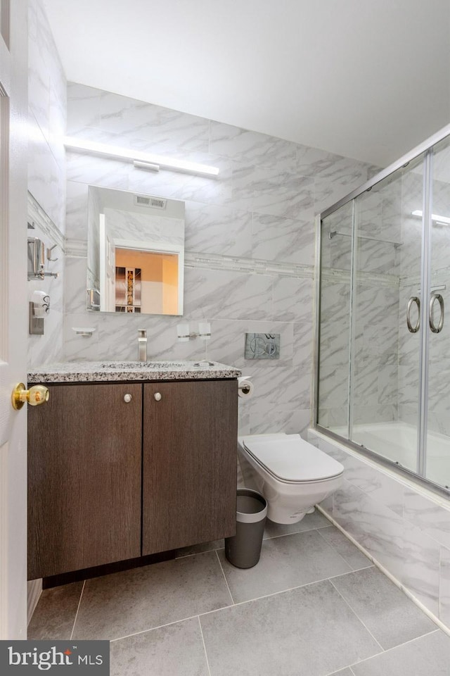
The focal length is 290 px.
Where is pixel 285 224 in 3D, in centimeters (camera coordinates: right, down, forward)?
(41, -77, 197)

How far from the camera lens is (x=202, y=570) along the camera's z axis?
53.7 inches

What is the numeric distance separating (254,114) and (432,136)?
0.96 meters

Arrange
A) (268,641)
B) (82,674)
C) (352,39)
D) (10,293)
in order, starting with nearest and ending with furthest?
(10,293) → (82,674) → (268,641) → (352,39)

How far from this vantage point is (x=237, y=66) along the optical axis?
145cm

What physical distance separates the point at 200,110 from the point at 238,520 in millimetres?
2227

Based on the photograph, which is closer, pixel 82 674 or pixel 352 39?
pixel 82 674

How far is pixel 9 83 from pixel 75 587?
1725 millimetres

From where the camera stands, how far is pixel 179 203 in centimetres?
169

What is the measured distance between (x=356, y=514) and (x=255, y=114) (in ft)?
7.71

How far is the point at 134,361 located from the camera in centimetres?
162

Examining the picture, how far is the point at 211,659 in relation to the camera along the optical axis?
3.18 feet

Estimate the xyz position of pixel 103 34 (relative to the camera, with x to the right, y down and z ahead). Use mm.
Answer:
(-553, -1373, 1321)

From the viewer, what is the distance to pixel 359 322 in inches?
78.3

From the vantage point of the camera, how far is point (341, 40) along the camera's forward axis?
4.32ft

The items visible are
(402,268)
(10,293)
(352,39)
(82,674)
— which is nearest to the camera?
(10,293)

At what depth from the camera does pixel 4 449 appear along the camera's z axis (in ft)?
1.91

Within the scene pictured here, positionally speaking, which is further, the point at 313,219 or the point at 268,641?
the point at 313,219

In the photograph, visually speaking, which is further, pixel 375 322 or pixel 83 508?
pixel 375 322

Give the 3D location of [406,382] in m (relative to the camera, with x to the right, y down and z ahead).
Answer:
(1.13, 0.28, 1.82)

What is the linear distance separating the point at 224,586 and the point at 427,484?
1000mm

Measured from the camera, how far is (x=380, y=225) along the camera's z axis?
1.97 meters

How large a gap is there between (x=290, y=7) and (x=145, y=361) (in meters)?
1.69
